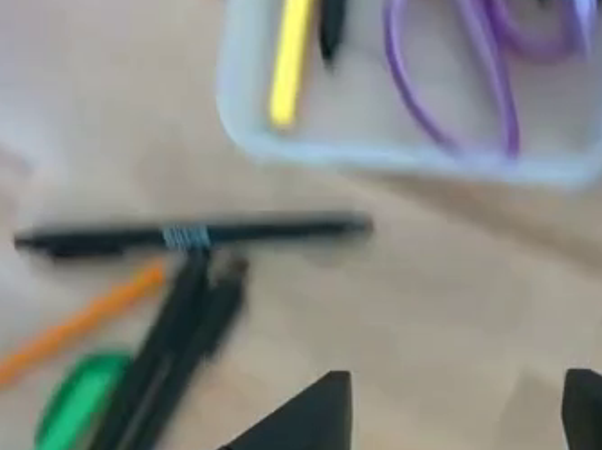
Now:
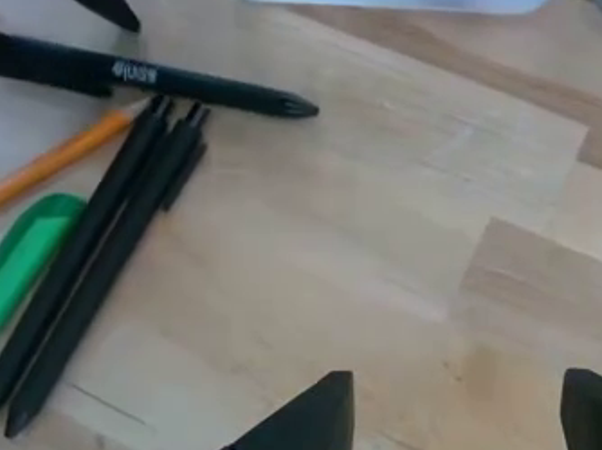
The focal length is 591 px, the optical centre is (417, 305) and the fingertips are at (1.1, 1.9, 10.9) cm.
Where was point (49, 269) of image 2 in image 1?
[100, 421]
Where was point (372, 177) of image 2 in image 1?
[412, 329]
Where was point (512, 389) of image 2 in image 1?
out of view
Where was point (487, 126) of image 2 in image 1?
[523, 284]
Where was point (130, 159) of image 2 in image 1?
[174, 314]
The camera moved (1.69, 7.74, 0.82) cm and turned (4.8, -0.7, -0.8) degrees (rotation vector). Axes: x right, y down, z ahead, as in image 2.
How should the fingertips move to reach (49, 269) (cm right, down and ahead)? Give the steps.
In image 1: (100, 421)
Lens distortion: small
Without the rotation = (100, 421) rotated by (-4.8, 0.7, 0.8) degrees = (101, 468)
Shift in y = 468 - 269 = 199 px
Pixels from centre = 468 - 305 = 163 px
Depth = (focal length * move down - pixels from centre * move ahead) / shift = (591 * 7.74 - 163 * 0.82) / 199 = (4574.34 - 133.66) / 199 = 4440.68 / 199 = 22.3 cm
Right of the camera = (x - centre x) * depth / focal length = (49 - 417) * 22.3 / 591 = -13.9 cm
Down from the camera = (y - centre y) * depth / focal length = (269 - 305) * 22.3 / 591 = -1.4 cm
From the fingertips = (right, down, depth) - fingertips = (-13.9, -1.4, 22.3) - (1.1, 1.9, 10.9) = (-15.0, -3.3, 11.4) cm
Between the fingers? no
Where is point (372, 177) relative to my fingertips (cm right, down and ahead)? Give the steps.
In image 1: (412, 329)
Lens distortion: small
Without the rotation = (412, 329) rotated by (-4.8, 0.7, 0.8) degrees = (419, 379)
Shift in y = 379 - 177 = 202 px
Pixels from centre = 379 - 305 = 74 px
Depth = (focal length * move down - pixels from centre * move ahead) / shift = (591 * 7.74 - 74 * 0.82) / 202 = (4574.34 - 60.68) / 202 = 4513.66 / 202 = 22.3 cm
Right of the camera = (x - centre x) * depth / focal length = (372 - 417) * 22.3 / 591 = -1.7 cm
Down from the camera = (y - centre y) * depth / focal length = (177 - 305) * 22.3 / 591 = -4.8 cm
From the fingertips = (right, down, depth) - fingertips = (-1.7, -4.8, 22.3) - (1.1, 1.9, 10.9) = (-2.8, -6.7, 11.4) cm
Between the fingers? no
